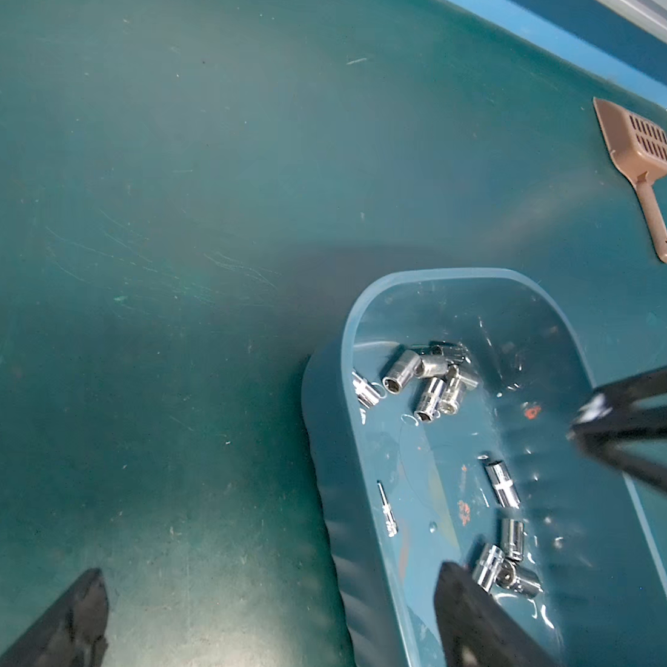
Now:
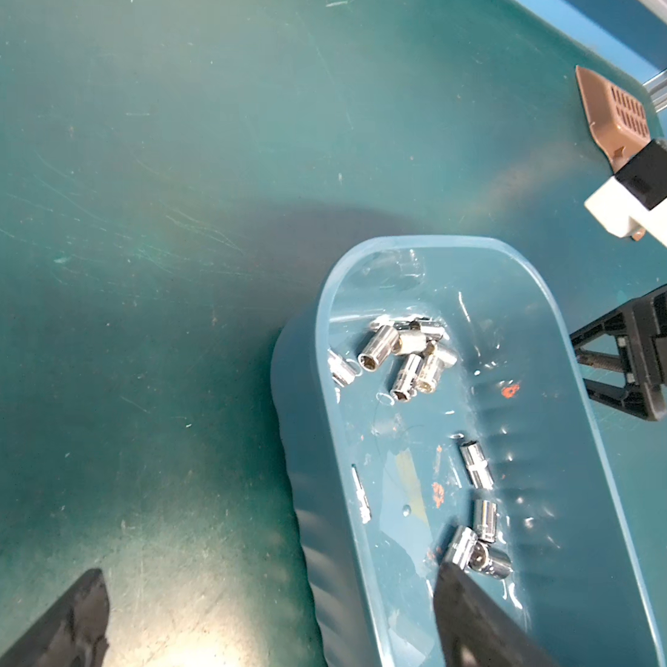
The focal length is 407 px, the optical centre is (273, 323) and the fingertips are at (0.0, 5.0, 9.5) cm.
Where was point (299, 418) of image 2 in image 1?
[327, 437]
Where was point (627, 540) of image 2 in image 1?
[656, 559]
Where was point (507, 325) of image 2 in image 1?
[529, 348]
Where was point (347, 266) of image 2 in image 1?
[370, 297]
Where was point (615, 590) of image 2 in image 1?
[645, 609]
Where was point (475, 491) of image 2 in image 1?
[502, 510]
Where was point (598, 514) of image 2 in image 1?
[625, 533]
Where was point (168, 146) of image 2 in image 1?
[209, 196]
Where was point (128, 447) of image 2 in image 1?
[176, 461]
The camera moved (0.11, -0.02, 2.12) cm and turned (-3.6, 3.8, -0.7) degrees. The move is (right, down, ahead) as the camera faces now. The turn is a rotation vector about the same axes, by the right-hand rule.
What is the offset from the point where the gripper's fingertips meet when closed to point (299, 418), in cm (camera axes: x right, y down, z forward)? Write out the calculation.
Match in image 1: (327, 437)
Lens distortion: small
Without the rotation = (327, 437) rotated by (3.6, -3.8, 0.7) degrees = (298, 410)
Shift in y = 410 - 418 = -8 px, too small to triangulate
Estimated depth ≈ 16.3 cm
Right of the camera ≈ 1.0 cm
Down from the camera ≈ 3.5 cm
From the fingertips = (right, down, depth) - fingertips = (1.0, 3.5, 16.3) - (0.0, 5.0, 9.5) = (1.0, -1.5, 6.8) cm
Between the fingers? no
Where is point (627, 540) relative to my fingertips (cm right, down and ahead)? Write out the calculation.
Match in image 1: (656, 559)
Lens distortion: small
Without the rotation = (656, 559) rotated by (3.6, -3.8, 0.7) degrees = (595, 518)
Shift in x = 595 - 627 = -32 px
Pixels from centre = 595 - 273 = 322 px
Depth = (focal length * move right - pixels from centre * move ahead) / shift = (407 * 0.11 - 322 * 2.12) / (-32) = (44.77 - 682.64) / (-32) = -637.87 / (-32) = 19.9 cm
Right of the camera ≈ 17.4 cm
Down from the camera ≈ 9.9 cm
From the fingertips = (right, down, depth) - fingertips = (17.4, 9.9, 19.9) - (0.0, 5.0, 9.5) = (17.4, 4.9, 10.4) cm
Between the fingers? no
